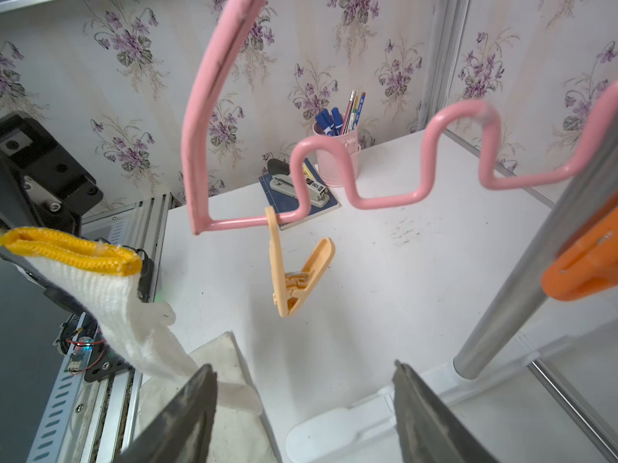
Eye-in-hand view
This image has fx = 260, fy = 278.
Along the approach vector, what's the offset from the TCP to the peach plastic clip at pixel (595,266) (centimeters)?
Around 3.4 centimeters.
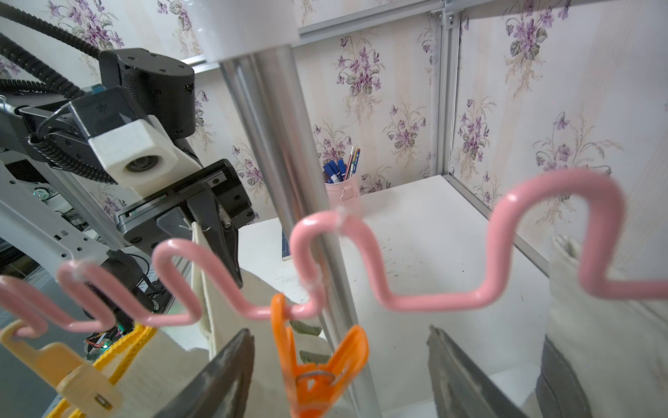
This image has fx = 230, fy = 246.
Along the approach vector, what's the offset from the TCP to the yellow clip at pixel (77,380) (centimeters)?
Around 0.9 centimeters.
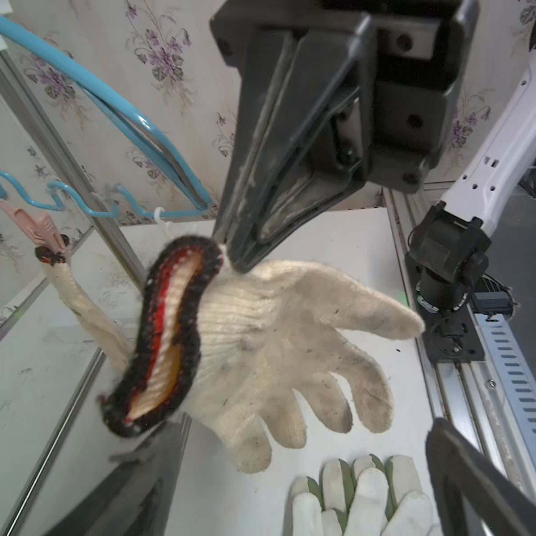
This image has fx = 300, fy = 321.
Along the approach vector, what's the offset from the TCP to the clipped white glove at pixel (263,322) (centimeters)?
Around 4.5 centimeters.
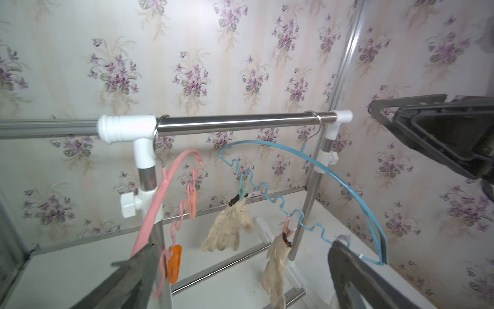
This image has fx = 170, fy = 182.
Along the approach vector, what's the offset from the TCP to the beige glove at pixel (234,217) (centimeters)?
Around 29.6 centimeters.
